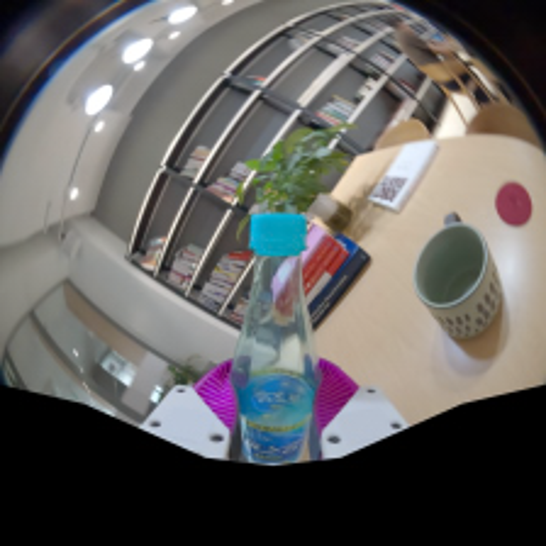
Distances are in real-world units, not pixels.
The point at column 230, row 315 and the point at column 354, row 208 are 2.0 m apart.
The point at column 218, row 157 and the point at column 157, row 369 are 2.5 m apart.
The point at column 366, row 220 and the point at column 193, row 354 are 2.5 m apart.
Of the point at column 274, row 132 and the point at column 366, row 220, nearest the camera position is the point at column 366, row 220.
